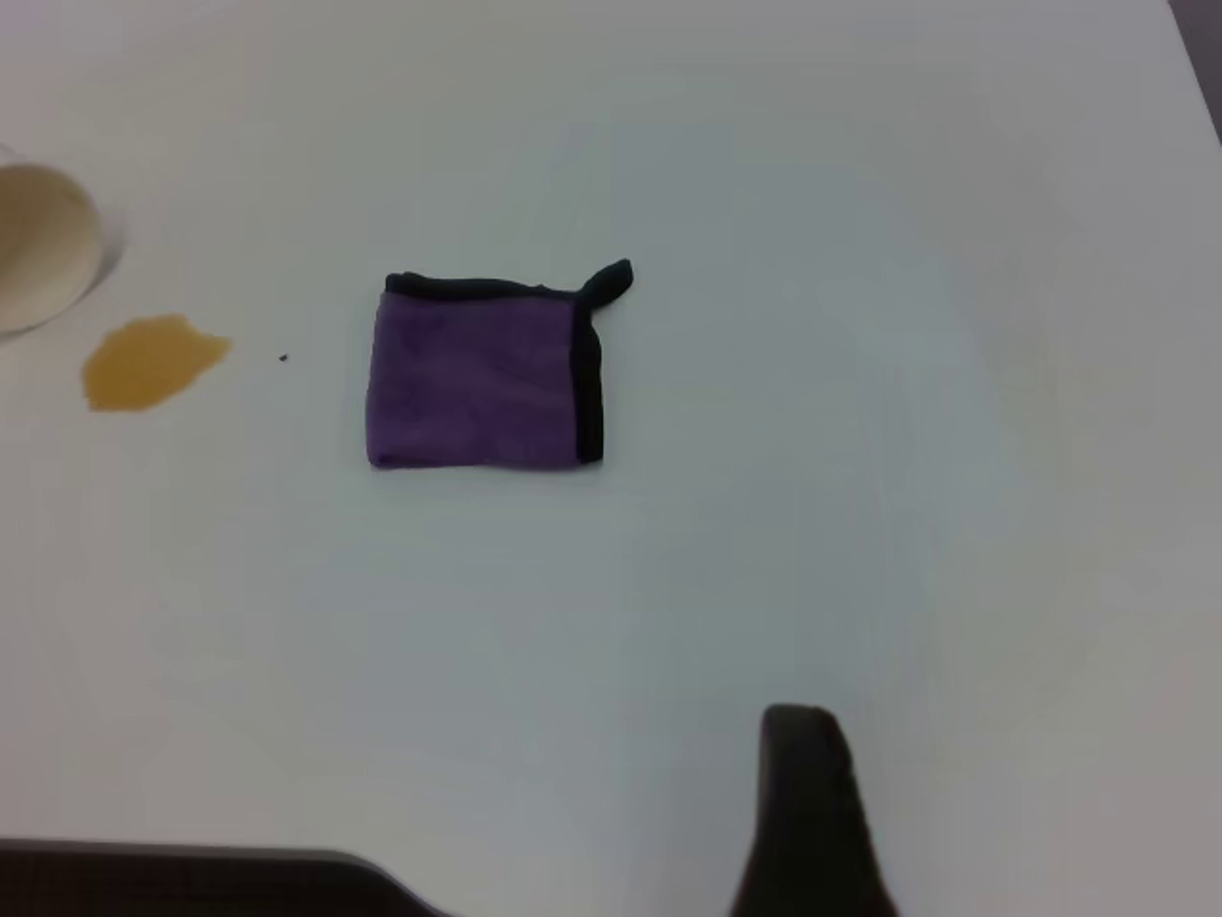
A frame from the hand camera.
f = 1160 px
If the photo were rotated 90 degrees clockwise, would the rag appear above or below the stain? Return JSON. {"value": "below"}
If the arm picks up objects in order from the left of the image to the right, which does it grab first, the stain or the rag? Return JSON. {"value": "the stain"}
